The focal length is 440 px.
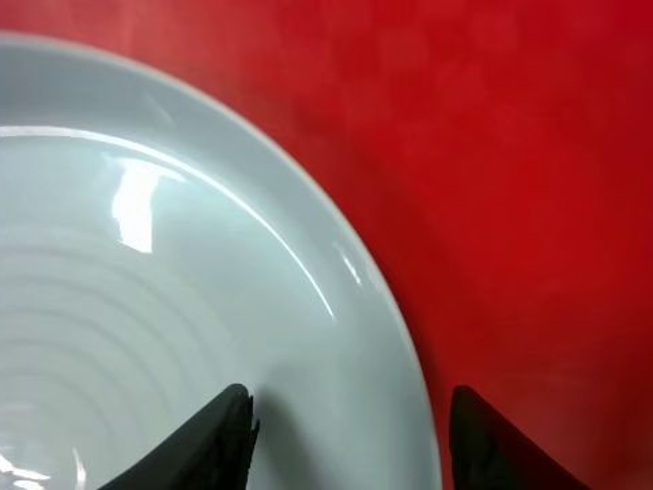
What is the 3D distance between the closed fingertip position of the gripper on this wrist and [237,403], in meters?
0.024

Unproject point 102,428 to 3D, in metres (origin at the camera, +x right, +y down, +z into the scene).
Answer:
(-0.053, 0.043, 0.107)

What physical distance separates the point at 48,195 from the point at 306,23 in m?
0.078

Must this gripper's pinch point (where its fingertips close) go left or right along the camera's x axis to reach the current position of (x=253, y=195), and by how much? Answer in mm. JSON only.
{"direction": "left", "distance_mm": 22}

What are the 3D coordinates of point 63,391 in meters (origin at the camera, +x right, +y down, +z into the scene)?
(-0.062, 0.035, 0.108)

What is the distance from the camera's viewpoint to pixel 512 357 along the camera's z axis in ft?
0.356

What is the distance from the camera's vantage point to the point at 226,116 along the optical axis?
10.3 centimetres

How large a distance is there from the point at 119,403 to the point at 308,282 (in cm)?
5.3

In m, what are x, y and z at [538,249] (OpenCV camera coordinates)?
(0.055, 0.001, 0.111)

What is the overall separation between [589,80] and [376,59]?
58 mm

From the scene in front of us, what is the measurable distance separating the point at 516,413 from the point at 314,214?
0.070m

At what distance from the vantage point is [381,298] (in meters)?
0.101

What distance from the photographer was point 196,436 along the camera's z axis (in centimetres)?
7.0

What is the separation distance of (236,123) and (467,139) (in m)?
0.059

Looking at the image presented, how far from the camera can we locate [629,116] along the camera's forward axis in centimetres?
11.4

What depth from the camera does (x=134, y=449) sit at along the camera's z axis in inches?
4.18

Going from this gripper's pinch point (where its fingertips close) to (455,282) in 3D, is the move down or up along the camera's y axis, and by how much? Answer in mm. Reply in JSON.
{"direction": "up", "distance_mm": 25}

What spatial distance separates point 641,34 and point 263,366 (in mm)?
134

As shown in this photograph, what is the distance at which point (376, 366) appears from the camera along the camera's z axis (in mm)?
102

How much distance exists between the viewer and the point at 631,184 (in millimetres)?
112

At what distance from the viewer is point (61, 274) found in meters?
0.110

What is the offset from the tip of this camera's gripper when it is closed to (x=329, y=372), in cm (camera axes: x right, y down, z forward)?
(-0.4, -0.4, 1.0)
